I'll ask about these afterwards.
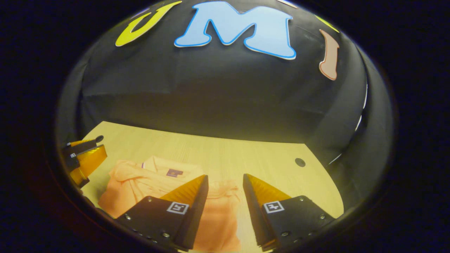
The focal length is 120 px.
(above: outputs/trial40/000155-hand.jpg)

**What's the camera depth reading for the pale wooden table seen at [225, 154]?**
36.3 centimeters

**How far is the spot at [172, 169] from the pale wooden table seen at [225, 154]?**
17.7 centimeters

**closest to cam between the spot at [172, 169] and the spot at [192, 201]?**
The spot at [192, 201]

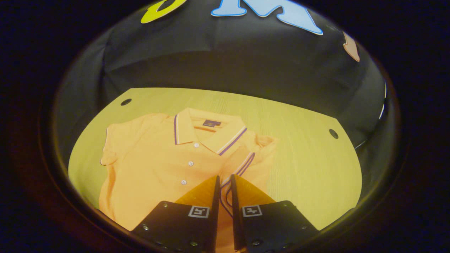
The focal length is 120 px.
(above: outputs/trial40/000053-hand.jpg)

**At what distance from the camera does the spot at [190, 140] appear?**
22.3 centimeters

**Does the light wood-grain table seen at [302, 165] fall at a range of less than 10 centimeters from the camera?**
No

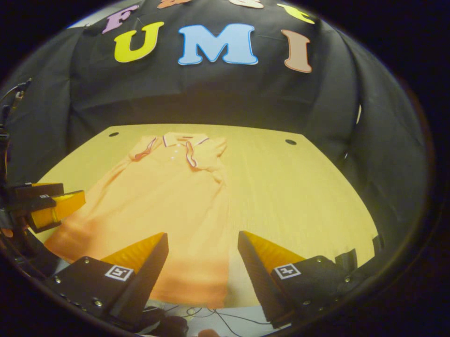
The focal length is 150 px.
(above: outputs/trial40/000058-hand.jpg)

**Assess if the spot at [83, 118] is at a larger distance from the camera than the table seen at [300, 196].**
Yes

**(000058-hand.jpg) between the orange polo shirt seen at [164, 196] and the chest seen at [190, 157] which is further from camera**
The chest

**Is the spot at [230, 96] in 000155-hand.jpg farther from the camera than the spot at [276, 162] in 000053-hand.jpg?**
Yes

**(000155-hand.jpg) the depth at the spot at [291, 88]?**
30.6 centimeters

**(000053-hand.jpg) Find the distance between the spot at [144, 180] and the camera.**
14.3 centimeters

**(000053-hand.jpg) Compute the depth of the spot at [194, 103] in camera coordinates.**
33.8 centimeters

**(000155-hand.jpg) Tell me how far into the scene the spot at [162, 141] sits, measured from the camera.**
35.8 centimeters

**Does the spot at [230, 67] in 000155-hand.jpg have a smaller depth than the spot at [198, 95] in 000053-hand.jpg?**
Yes

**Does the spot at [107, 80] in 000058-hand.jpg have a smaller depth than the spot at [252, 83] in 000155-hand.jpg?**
No

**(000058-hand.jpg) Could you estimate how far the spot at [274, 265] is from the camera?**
8.1 centimeters

